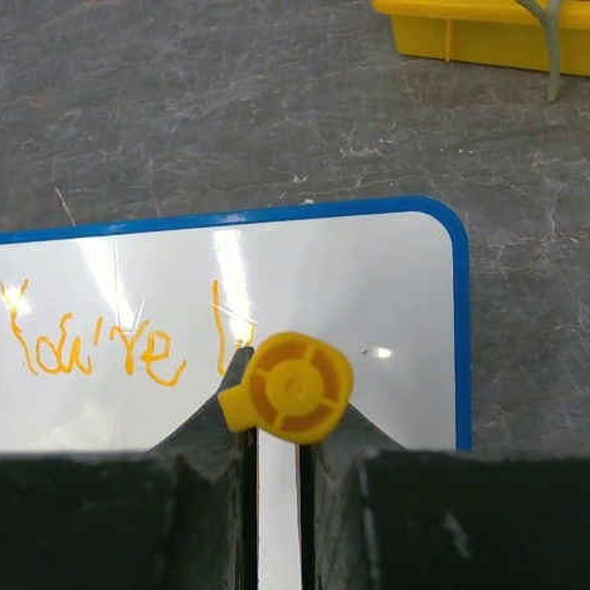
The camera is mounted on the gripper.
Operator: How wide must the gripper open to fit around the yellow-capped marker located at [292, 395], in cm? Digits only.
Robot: 1.8
